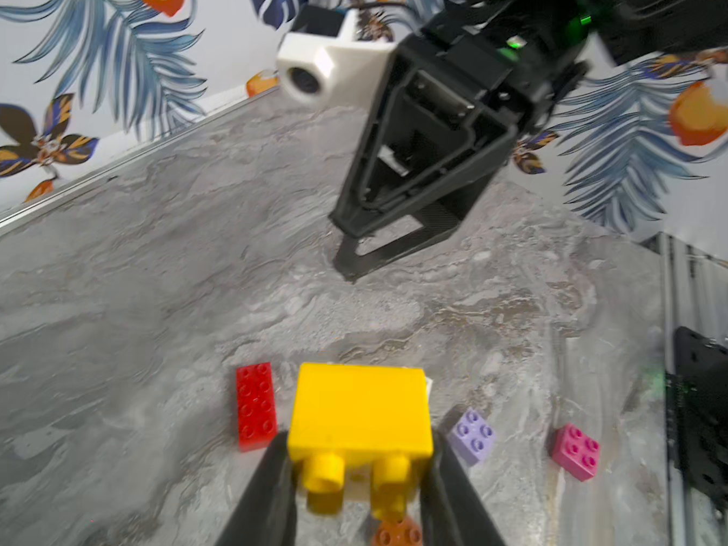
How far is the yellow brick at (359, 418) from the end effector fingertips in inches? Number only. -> 0.7
